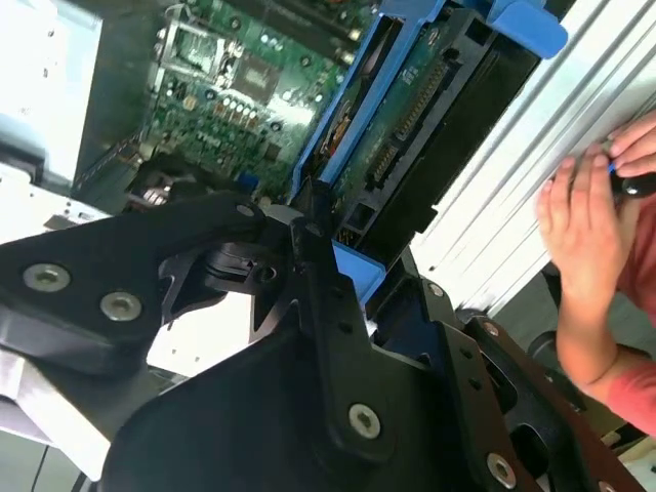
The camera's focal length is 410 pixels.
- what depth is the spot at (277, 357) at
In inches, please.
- Around 3 in.
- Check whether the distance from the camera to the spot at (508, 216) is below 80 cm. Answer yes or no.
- Yes
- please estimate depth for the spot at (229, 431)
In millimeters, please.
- Depth: 63 mm.
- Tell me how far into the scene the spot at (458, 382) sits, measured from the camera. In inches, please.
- It's about 3 in away.
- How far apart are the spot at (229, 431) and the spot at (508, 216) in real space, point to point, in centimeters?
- Close to 53 cm.
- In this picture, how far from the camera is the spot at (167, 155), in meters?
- Looks like 0.41 m.
